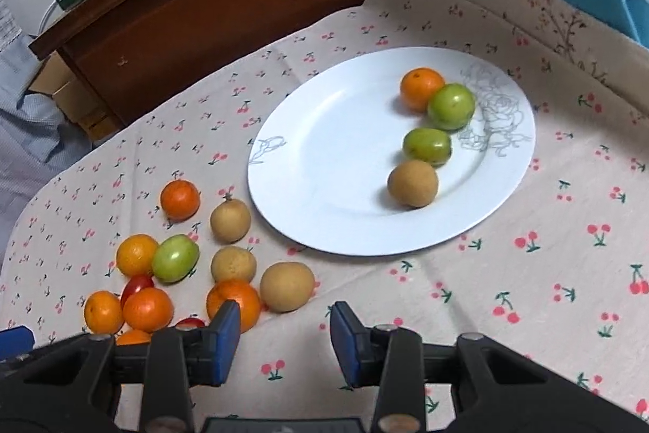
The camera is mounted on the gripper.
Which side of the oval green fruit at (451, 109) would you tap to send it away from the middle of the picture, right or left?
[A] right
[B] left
[B]
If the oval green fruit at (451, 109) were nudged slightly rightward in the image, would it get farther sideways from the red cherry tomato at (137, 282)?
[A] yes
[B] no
[A]
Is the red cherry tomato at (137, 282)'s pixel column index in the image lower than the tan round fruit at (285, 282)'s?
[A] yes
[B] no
[A]
